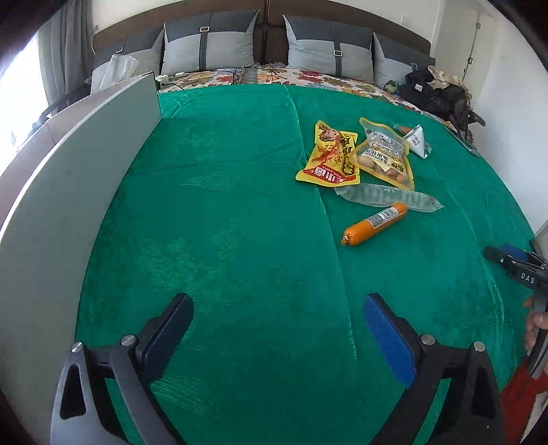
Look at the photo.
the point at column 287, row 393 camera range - 109 millimeters
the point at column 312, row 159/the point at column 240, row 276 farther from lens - the point at column 312, row 159
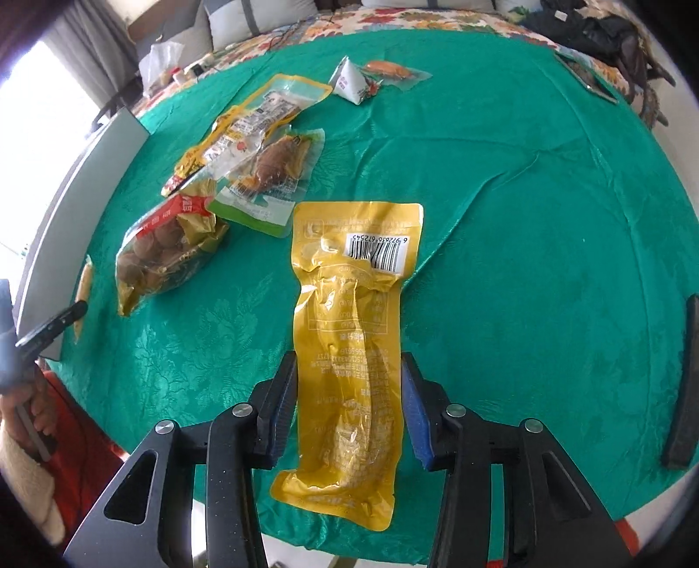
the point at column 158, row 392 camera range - 179 millimeters
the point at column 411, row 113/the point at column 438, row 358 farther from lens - the point at column 411, row 113
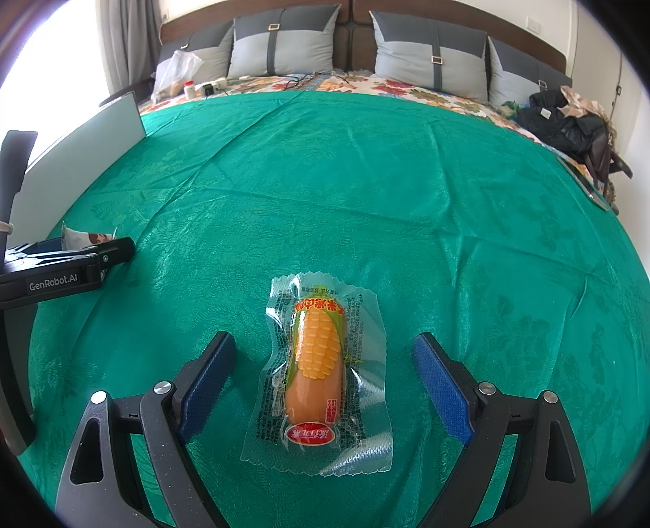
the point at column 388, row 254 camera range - 154 millimeters
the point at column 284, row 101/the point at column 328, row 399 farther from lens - the point at column 284, row 101
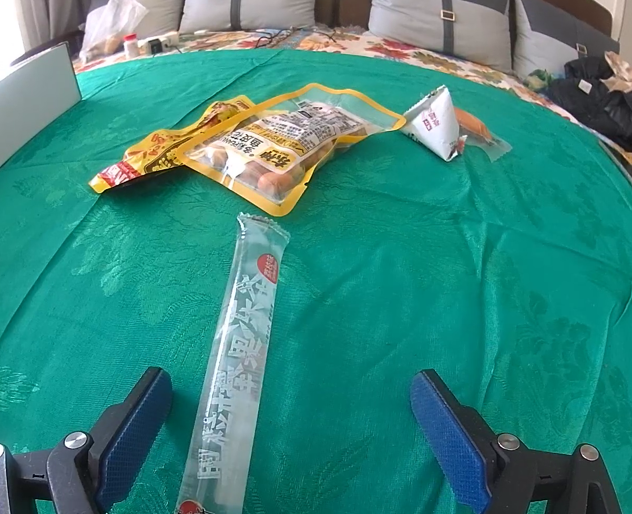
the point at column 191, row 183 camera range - 195 millimeters
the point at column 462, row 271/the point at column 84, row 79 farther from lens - the point at column 84, row 79
